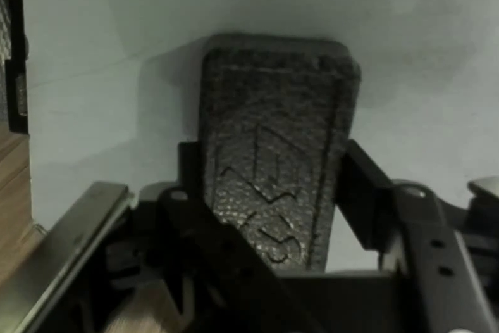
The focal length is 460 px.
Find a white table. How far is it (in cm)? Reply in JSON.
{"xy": [418, 2], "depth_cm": 16.0}
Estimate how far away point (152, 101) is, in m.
0.184
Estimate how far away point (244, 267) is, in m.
0.089
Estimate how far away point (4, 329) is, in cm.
7.8
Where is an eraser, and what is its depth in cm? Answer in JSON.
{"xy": [274, 90], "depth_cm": 15.3}
